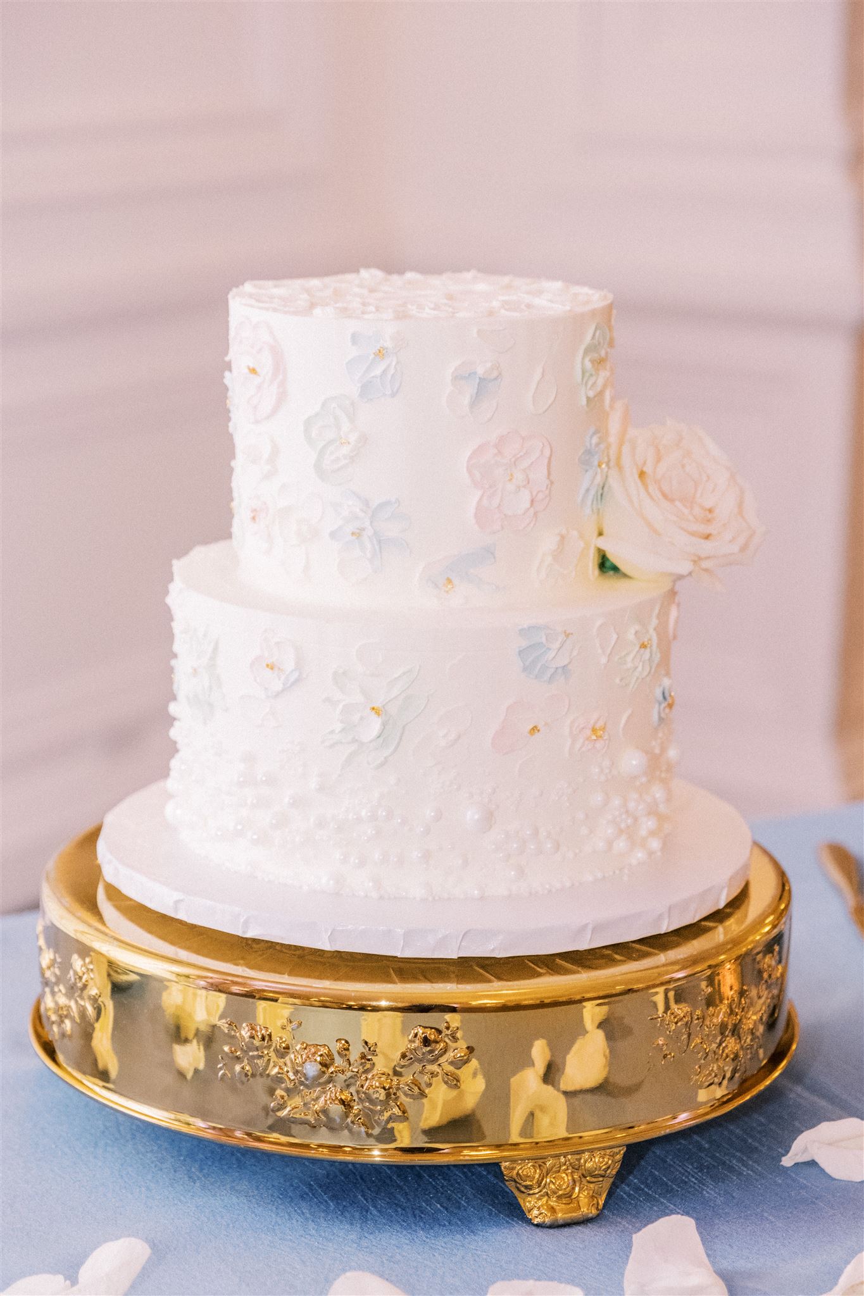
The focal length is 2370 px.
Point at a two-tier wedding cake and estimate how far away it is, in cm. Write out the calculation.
Location: (440, 598)
Opposite edges: (388, 898), (482, 276)
Size in the image = √((482 - 388)² + (898 - 276)²) = 629 px
Actual size ≈ 29.5 cm
Distance from the camera = focal length · actual size / size in the image = 2370 · 29.5 / 629 = 111.2 cm
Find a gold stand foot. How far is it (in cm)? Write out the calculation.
Location: (563, 1184)
Opposite edges: (512, 1191), (617, 1172)
Size in the image = √((617 - 512)² + (1191 - 1172)²) = 107 px
Actual size ≈ 4.7 cm
Distance from the camera = focal length · actual size / size in the image = 2370 · 4.7 / 107 = 104.1 cm
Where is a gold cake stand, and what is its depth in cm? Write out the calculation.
Location: (414, 1036)
Opposite edges: (37, 1020), (788, 1057)
Size in the image = √((788 - 37)² + (1057 - 1020)²) = 752 px
Actual size ≈ 33.5 cm
Distance from the camera = focal length · actual size / size in the image = 2370 · 33.5 / 752 = 105.6 cm
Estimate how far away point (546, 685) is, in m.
1.104
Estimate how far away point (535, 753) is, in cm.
110.9
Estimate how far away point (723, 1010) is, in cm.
108.9
